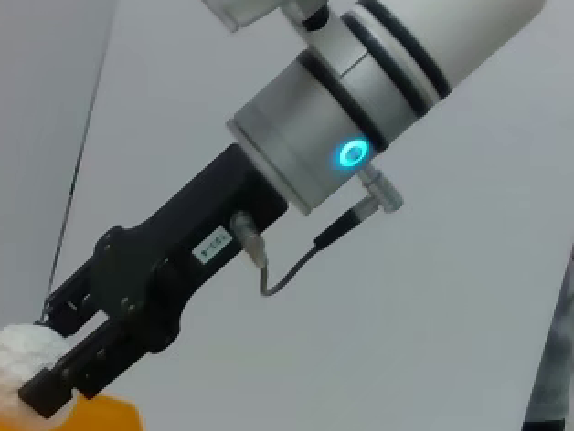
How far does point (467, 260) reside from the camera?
87.1 centimetres

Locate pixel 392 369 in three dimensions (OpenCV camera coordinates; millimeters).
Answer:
(82, 121, 878)

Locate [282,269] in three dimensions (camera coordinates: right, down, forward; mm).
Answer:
(-3, 43, 902)

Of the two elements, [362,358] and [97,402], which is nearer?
[97,402]

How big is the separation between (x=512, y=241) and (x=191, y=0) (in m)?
0.322

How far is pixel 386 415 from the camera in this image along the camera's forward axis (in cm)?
87.7

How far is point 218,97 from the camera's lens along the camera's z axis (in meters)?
0.918

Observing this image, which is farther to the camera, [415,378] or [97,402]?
[415,378]

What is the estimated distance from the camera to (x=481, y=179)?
872 millimetres

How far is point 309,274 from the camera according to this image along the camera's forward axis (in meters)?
0.896

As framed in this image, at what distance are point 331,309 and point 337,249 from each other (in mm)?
48

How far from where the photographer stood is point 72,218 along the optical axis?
940 millimetres

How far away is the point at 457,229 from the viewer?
0.874 meters

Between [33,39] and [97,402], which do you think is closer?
[97,402]

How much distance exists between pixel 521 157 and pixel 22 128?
37.7 centimetres

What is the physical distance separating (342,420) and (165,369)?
15.3 cm

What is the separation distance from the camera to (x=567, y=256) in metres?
0.857
